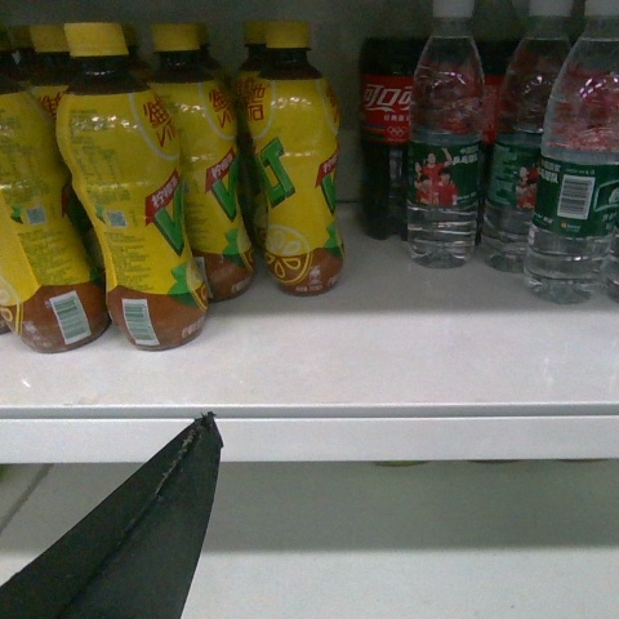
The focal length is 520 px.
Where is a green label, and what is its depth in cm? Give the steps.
Pixel: (579, 196)
Endpoints: (538, 191), (618, 203)
Span in pixels = sqrt((618 - 538)^2 + (203 - 191)^2) = 81 px
True span ≈ 5.9 cm
Distance from the camera = focal length * true span / span in pixels = 520 * 5.9 / 81 = 37.9 cm
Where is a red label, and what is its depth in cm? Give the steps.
Pixel: (387, 93)
Endpoints: (383, 140), (387, 76)
Span in pixels = sqrt((387 - 383)^2 + (140 - 76)^2) = 64 px
True span ≈ 5.5 cm
Distance from the camera = focal length * true span / span in pixels = 520 * 5.5 / 64 = 44.7 cm
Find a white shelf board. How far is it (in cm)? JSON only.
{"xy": [415, 361], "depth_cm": 36.0}
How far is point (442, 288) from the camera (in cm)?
45.4
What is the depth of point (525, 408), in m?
0.321
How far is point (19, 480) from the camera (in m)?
0.587
